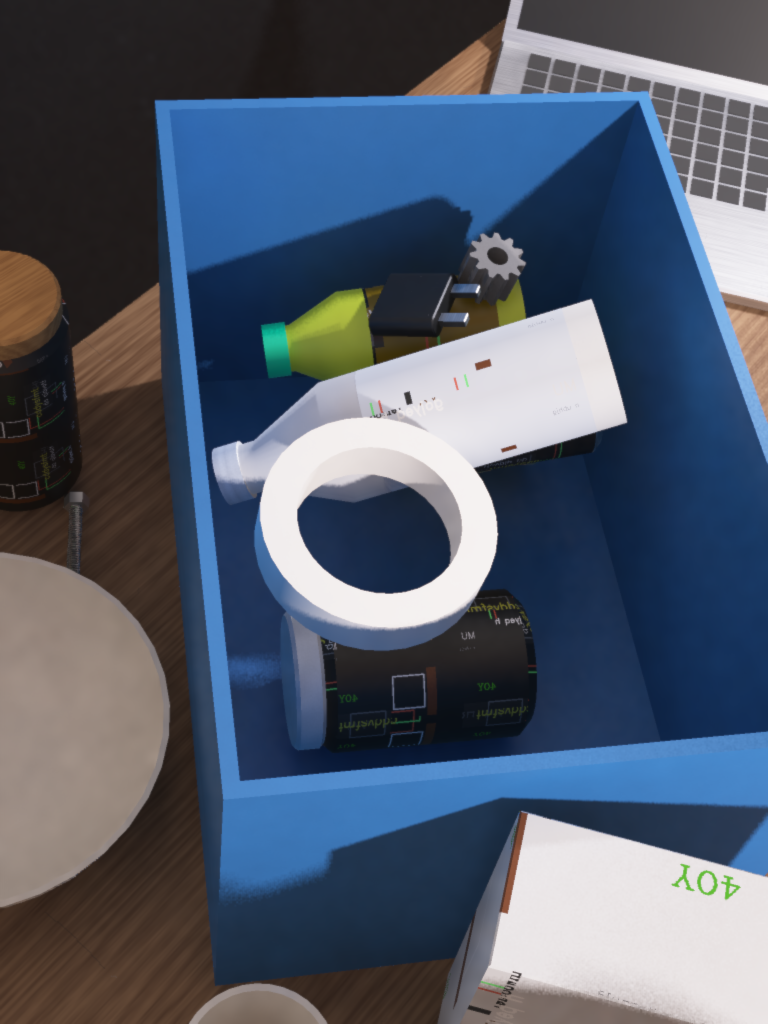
Query: The spot at pixel (602, 326) — depth?
Result: Roughly 89.4 cm
Query: Roughly how far is the bolt at (76, 512) from the jar at (413, 683) in the actual scene?
Result: Roughly 23.7 cm
Query: Depth estimate for the bolt at (76, 512), please.
Result: Roughly 87.7 cm
Query: Report the point-to-point distance between the spot at pixel (710, 692) and the gear at (491, 267).
Result: Roughly 24.9 cm
Query: What distance separates the gear at (491, 267) from the camera?
Result: Roughly 81.3 cm
